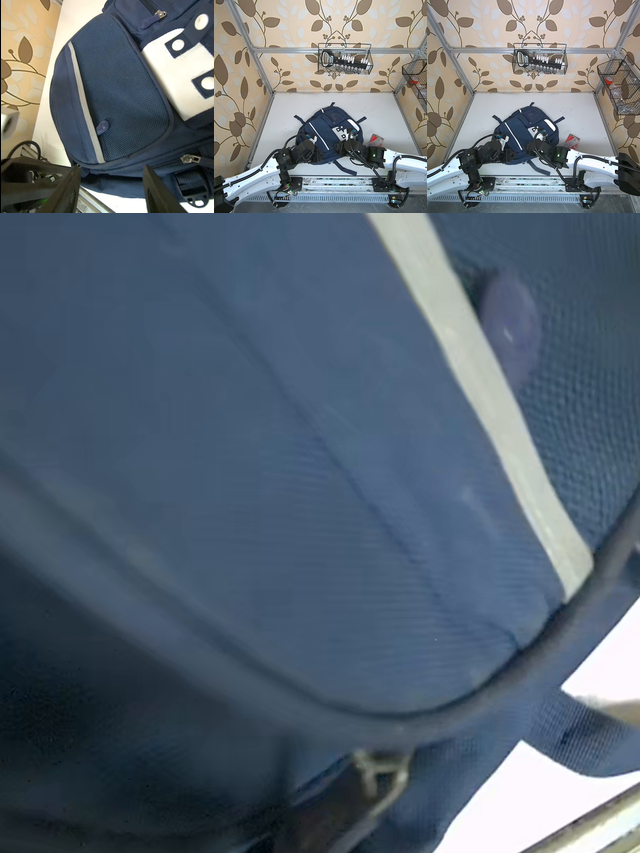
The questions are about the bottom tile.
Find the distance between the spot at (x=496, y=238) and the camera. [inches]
4.9 inches

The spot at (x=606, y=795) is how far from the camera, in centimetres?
26.2 centimetres

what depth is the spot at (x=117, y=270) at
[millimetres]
73 millimetres

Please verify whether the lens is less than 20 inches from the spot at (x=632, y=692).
yep

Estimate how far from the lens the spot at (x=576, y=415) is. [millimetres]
134 millimetres

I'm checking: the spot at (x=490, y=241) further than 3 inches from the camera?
yep

